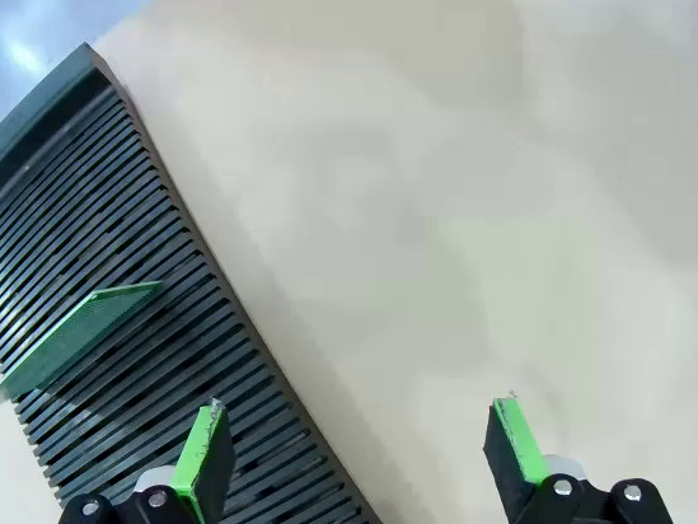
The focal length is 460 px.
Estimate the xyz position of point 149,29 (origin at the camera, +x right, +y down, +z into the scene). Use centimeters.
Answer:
(-15.5, -18.1, 30.3)

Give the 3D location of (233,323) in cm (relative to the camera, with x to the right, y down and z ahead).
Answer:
(-6.0, 3.2, 23.2)

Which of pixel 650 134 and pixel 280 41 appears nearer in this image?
pixel 650 134

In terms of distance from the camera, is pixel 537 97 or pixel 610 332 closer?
pixel 610 332

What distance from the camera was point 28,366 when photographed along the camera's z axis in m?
0.20

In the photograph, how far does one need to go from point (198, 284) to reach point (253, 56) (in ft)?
0.52

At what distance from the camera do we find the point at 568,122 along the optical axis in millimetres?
250

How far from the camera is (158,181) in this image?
0.25m

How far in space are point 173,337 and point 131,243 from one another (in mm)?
62

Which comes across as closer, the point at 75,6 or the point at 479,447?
the point at 479,447

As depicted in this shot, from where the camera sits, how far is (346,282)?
0.819 feet

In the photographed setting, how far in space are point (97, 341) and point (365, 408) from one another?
159mm

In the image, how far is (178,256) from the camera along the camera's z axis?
0.24m

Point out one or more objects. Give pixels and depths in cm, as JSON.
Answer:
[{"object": "slotted black rack", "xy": [148, 225], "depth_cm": 24.8}]

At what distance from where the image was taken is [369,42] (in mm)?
275

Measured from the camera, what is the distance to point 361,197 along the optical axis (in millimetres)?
257

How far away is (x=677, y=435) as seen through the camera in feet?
0.69

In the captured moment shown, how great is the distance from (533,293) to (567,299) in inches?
0.81
